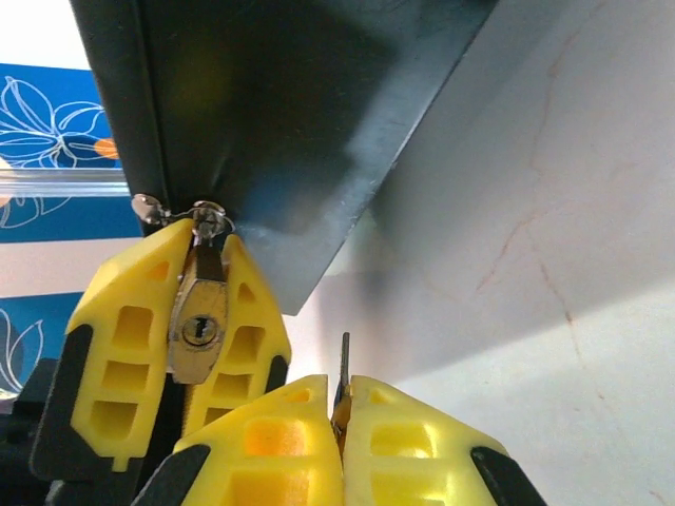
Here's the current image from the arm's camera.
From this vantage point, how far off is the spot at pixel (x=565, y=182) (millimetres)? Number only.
124
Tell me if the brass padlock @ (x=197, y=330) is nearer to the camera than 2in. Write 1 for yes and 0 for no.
0
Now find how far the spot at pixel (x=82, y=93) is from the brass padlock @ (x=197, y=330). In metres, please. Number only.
0.731
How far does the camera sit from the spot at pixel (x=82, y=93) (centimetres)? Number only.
66.5
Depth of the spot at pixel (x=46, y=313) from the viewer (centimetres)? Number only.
73.2
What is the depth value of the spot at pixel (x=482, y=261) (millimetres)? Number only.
163
